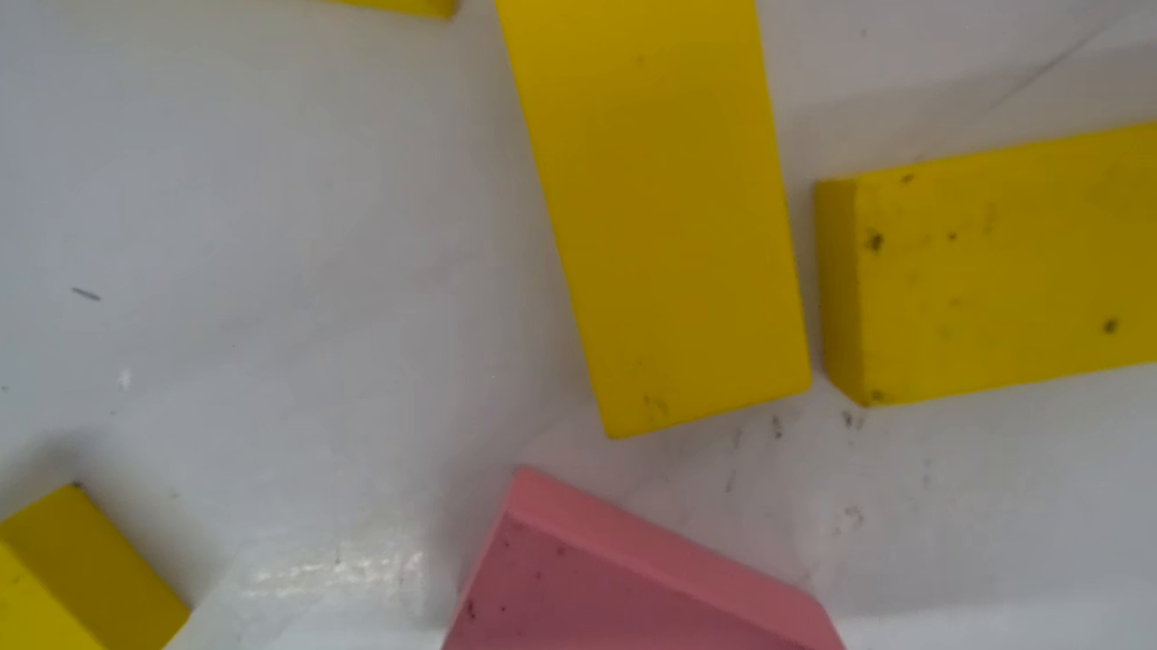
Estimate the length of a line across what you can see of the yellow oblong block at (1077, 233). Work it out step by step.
True size ~ 3.0 cm
Opposite edges: (1062, 140), (1101, 369)
Apparent size = sqrt((1101 - 1062)**2 + (369 - 140)**2) = 232 px
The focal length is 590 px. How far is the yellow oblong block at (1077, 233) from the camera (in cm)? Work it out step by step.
Distance = focal length * true size / apparent size = 590 * 3.0 / 232 = 7.6 cm
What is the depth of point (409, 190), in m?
0.09
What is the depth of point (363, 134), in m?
0.09
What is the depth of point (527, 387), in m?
0.10
